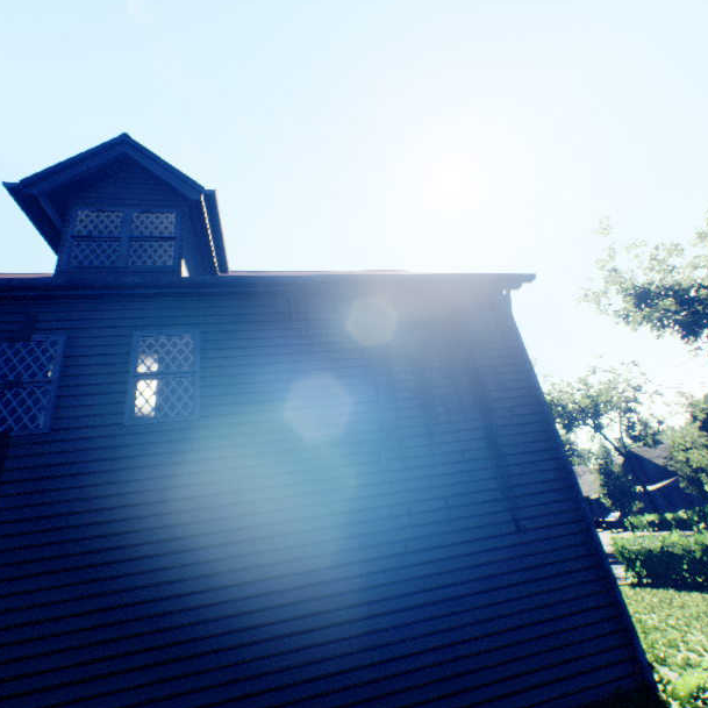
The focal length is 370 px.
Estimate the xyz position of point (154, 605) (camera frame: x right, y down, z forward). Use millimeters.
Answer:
(-2501, 3141, 4576)

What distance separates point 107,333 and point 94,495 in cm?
255

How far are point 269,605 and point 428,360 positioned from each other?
454 centimetres

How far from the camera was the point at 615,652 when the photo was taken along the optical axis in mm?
5330

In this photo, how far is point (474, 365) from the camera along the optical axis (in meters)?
7.09

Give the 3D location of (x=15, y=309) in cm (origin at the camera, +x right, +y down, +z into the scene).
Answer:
(-544, -71, 591)

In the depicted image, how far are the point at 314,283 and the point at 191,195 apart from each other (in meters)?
3.06

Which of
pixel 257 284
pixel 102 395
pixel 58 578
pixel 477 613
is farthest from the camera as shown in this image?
pixel 257 284

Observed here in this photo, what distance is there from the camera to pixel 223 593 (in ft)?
15.6

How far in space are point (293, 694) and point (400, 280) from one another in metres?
6.38

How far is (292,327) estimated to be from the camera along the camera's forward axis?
672 cm

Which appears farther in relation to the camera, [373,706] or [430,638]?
[430,638]

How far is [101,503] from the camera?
4.95 meters

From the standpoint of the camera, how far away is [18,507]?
4753mm

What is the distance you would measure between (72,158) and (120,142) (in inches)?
37.4

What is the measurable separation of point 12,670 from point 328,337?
18.9 ft

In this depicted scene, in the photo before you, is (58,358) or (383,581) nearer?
(383,581)

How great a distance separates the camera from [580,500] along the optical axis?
6149 mm

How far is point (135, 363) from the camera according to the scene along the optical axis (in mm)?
5843

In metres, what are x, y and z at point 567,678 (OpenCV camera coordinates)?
(2.92, 4.43, 5.07)

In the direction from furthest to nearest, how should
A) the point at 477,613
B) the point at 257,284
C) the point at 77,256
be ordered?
the point at 77,256 > the point at 257,284 > the point at 477,613

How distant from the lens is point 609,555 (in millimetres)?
24784

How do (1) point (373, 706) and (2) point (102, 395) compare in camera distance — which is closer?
(1) point (373, 706)
